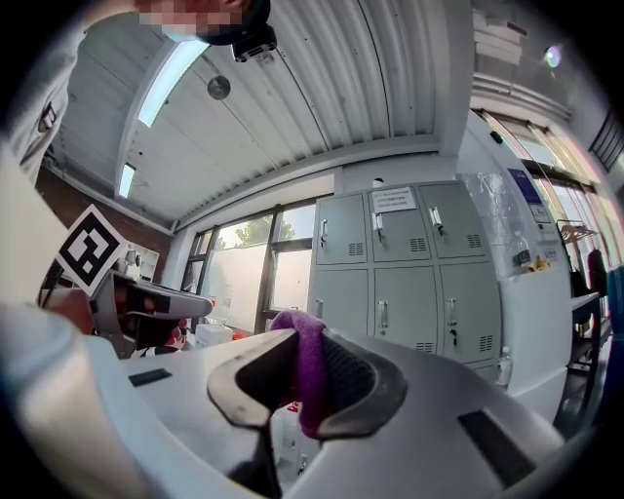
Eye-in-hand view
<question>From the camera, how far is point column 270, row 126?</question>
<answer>127.2 cm</answer>
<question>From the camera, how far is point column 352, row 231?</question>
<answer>74.4 cm</answer>
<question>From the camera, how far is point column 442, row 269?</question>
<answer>50.3 cm</answer>
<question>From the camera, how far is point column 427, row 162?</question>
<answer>113.1 cm</answer>
